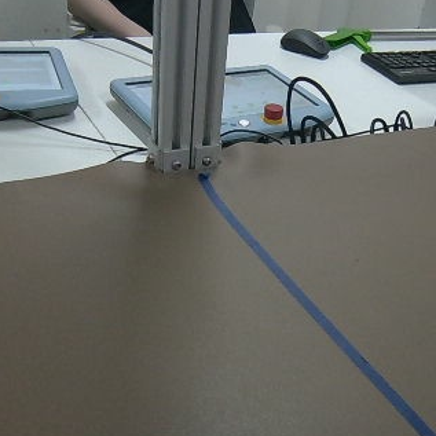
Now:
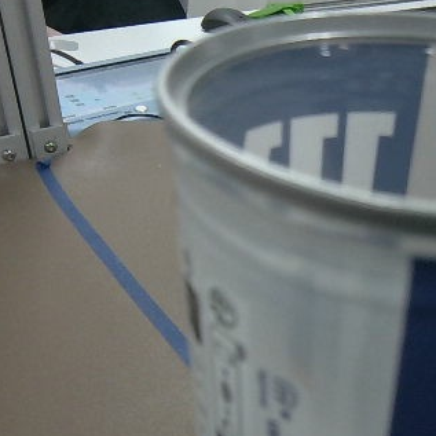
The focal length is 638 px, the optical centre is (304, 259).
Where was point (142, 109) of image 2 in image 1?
[245, 123]
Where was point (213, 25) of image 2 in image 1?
[290, 43]
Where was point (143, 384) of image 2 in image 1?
[317, 364]
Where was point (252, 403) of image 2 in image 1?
out of view
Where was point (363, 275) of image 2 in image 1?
out of view
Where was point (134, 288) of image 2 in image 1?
[293, 289]
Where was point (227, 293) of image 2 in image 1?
out of view
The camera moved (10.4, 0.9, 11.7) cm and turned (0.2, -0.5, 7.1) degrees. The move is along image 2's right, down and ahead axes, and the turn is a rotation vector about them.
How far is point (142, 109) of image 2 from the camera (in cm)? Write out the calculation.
Same point in image 1: (245, 123)
Lens distortion: small
Corrected for the turn = (245, 123) rotated by (-0.2, 0.5, -7.1) degrees = (234, 133)
Shift in x = 234 - 142 = 92 px
Pixels from centre = 234 - 304 = -70 px
Depth = (focal length · move right - pixels from centre · move ahead) / shift = (638 · 10.4 - (-70) · 11.7) / 92 = (6635.2 - (-819)) / 92 = 7454.2 / 92 = 81.0 cm
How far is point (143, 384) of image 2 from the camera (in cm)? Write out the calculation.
Same point in image 1: (317, 364)
Lens distortion: small
Corrected for the turn = (317, 364) rotated by (-0.2, 0.5, -7.1) degrees = (336, 364)
Shift in x = 336 - 143 = 193 px
Pixels from centre = 336 - 304 = 32 px
Depth = (focal length · move right - pixels from centre · move ahead) / shift = (638 · 10.4 - 32 · 11.7) / 193 = (6635.2 - 374.4) / 193 = 6260.8 / 193 = 32.4 cm
